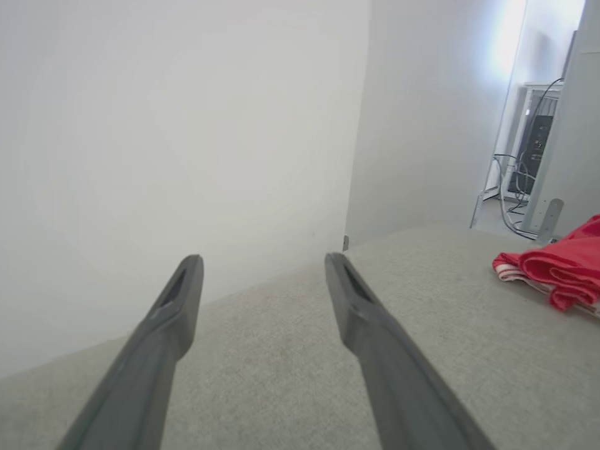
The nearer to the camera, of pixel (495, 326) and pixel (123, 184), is pixel (495, 326).
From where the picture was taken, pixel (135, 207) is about 39.4 cm away.
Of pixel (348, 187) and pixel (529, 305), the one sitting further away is pixel (348, 187).
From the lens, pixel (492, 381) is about 23.7 cm away.
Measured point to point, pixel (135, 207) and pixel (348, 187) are 46.6 cm apart.
